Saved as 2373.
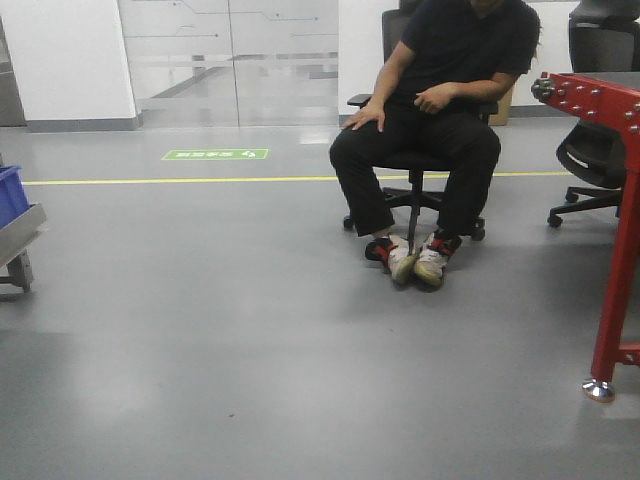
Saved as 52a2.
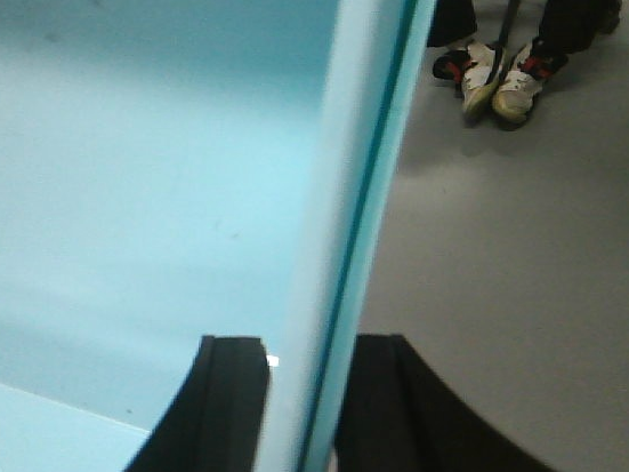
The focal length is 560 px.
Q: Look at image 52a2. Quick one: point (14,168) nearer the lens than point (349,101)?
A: no
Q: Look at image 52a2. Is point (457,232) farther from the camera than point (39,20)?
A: yes
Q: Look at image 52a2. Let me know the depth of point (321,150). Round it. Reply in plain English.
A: The distance between the lens and point (321,150) is 4 inches.
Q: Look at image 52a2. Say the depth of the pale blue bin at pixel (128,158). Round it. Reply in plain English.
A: Judging by eye, the pale blue bin at pixel (128,158) is 8 inches from the camera.
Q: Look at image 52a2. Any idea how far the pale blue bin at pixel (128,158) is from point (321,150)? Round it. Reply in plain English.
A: The pale blue bin at pixel (128,158) and point (321,150) are 5 inches apart.
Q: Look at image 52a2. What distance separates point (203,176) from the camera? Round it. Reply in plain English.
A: The depth of point (203,176) is 8 inches.
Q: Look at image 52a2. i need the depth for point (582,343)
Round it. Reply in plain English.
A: The distance from the camera to point (582,343) is 41 inches.
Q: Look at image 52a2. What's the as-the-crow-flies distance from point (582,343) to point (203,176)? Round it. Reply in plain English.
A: Point (582,343) and point (203,176) sit about 40 inches from each other.
